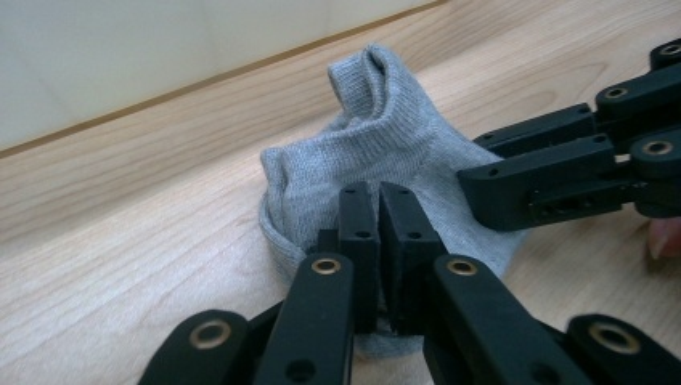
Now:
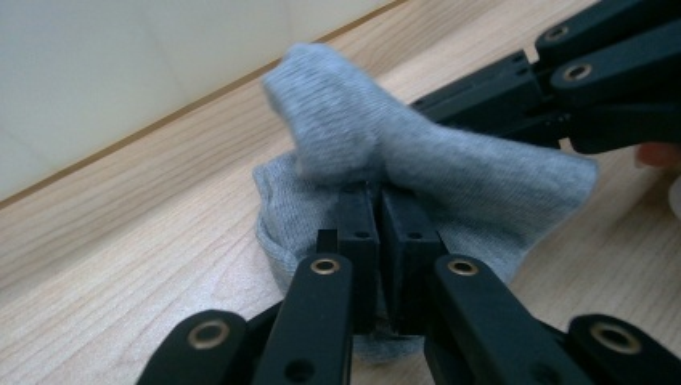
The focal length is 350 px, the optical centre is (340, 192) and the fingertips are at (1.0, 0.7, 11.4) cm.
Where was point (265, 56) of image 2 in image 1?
[300, 40]
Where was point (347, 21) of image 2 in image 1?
[382, 16]
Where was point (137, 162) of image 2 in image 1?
[160, 126]
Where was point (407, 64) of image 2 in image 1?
[435, 68]
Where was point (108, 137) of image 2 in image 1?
[134, 96]
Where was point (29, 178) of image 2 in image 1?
[47, 127]
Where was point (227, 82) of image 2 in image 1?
[259, 58]
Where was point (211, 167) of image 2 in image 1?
[238, 142]
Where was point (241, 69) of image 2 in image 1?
[275, 48]
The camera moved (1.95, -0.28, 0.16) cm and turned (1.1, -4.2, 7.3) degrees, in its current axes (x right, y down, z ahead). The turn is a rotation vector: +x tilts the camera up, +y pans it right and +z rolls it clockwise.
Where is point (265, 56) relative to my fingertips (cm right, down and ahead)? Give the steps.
Match in image 1: (300, 40)
Lens distortion: small
Corrected for the turn = (300, 40) rotated by (-1.1, 4.2, -7.3) degrees = (308, 54)
Disparity in x = 308 - 265 = 43 px
Pixels from centre = 308 - 340 = -32 px
Depth = (focal length × move right - pixels from centre × move ahead) / disparity = (350 × 1.95 - (-32) × 0.16) / 43 = (682.5 - (-5.12)) / 43 = 687.62 / 43 = 16.0 cm
Right of the camera = (x - centre x) × depth / focal length = (265 - 340) × 16.0 / 350 = -3.4 cm
Down from the camera = (y - centre y) × depth / focal length = (56 - 192) × 16.0 / 350 = -6.2 cm
From the fingertips = (right, down, depth) - fingertips = (-3.4, -6.2, 16.0) - (1.0, 0.7, 11.4) = (-4.4, -6.9, 4.6) cm
Would the fingertips close on that exact spot? no
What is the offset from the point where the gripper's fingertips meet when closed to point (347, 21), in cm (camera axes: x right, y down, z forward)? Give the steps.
Match in image 1: (382, 16)
Lens distortion: small
Corrected for the turn = (382, 16) rotated by (-1.1, 4.2, -7.3) degrees = (385, 17)
Disparity in x = 385 - 347 = 38 px
Pixels from centre = 385 - 340 = 45 px
Depth = (focal length × move right - pixels from centre × move ahead) / disparity = (350 × 1.95 - 45 × 0.16) / 38 = (682.5 - 7.2) / 38 = 675.3 / 38 = 17.8 cm
Right of the camera = (x - centre x) × depth / focal length = (347 - 340) × 17.8 / 350 = 0.4 cm
Down from the camera = (y - centre y) × depth / focal length = (21 - 192) × 17.8 / 350 = -8.7 cm
From the fingertips = (right, down, depth) - fingertips = (0.4, -8.7, 17.8) - (1.0, 0.7, 11.4) = (-0.6, -9.4, 6.4) cm
Would the fingertips close on that exact spot? no
